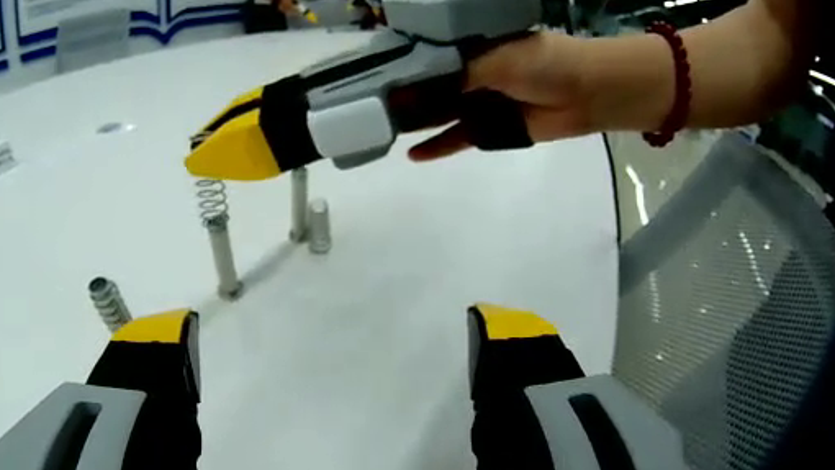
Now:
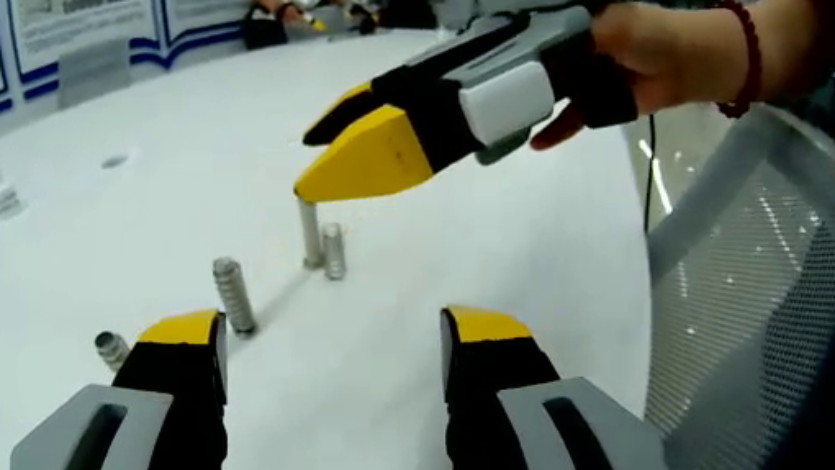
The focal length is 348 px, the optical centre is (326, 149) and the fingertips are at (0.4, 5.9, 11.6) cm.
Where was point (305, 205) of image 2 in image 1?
[297, 180]
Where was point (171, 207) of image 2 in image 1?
[162, 174]
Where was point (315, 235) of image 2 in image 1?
[302, 209]
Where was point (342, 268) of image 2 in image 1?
[327, 243]
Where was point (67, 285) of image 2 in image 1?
[57, 239]
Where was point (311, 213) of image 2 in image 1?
[302, 188]
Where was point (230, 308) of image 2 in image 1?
[218, 269]
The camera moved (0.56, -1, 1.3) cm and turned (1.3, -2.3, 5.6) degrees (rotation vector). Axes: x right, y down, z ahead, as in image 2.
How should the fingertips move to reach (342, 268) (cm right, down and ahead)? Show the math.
Match in image 1: (327, 243)
Lens distortion: too large to triangulate
Estimated depth ≈ 23.2 cm
Right of the camera ≈ 1.1 cm
Down from the camera ≈ 8.4 cm
From the fingertips = (right, down, depth) − fingertips = (1.1, 8.4, 23.2) − (0.4, 5.9, 11.6) = (0.7, 2.5, 11.6) cm
If I closed now, would that point be between the fingertips? no
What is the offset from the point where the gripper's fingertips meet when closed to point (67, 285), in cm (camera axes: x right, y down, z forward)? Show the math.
Match in image 1: (57, 239)
Lens distortion: too large to triangulate
Estimated depth ≈ 21.4 cm
Right of the camera ≈ -21.7 cm
Down from the camera ≈ 11.4 cm
From the fingertips = (right, down, depth) − fingertips = (-21.7, 11.4, 21.4) − (0.4, 5.9, 11.6) = (-22.1, 5.5, 9.8) cm
If I closed now, would that point be between the fingertips? no
